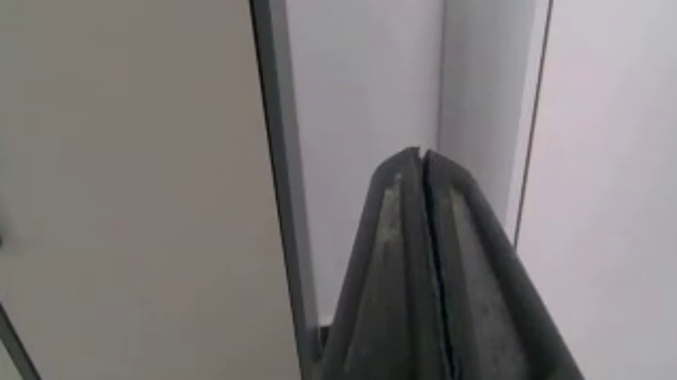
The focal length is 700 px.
What is the depth value of the spot at (135, 165)? Tell me briefly.
Roughly 462 millimetres.
Camera distance of the spot at (639, 306)? Answer in a sentence.
The depth is 570 millimetres.
The spot at (135, 165) from the spot at (588, 60), distance? Answer in a sentence.
They're about 297 millimetres apart.
How far does the camera sit from the spot at (588, 60)? Tell me briefly.
About 426 millimetres.
The spot at (152, 184): less than 300 millimetres from camera?
no
